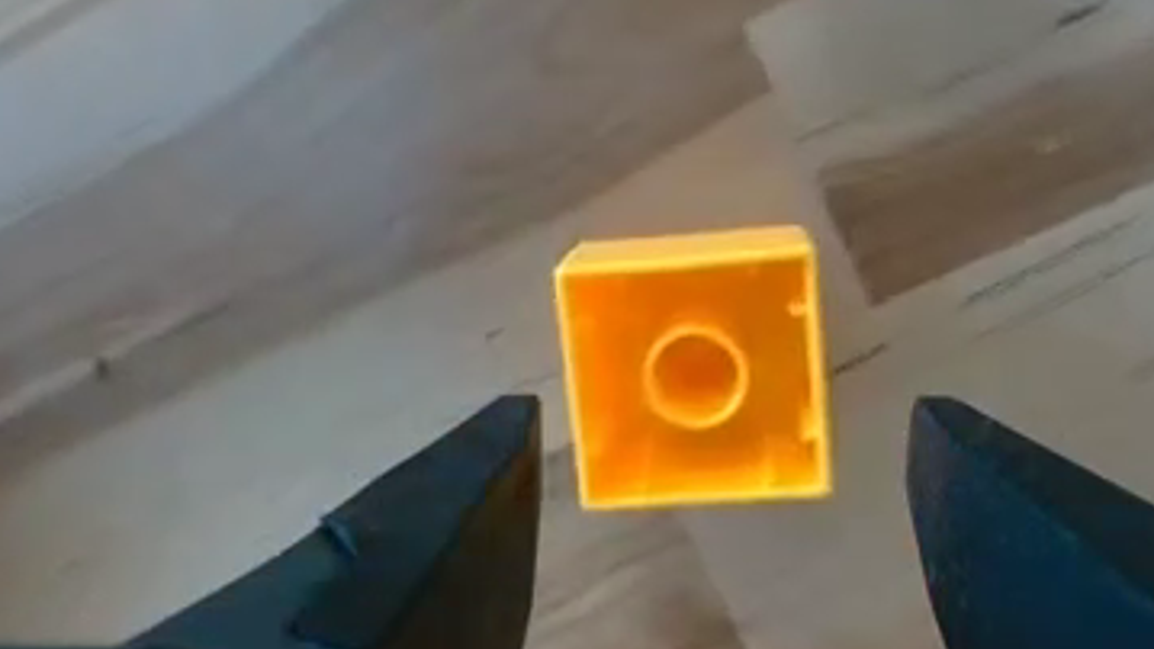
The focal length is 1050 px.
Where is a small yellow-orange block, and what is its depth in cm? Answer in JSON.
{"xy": [692, 351], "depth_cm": 13.2}
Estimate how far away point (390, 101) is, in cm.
14.7
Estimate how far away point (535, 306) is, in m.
0.152
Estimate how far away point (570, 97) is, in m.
0.146
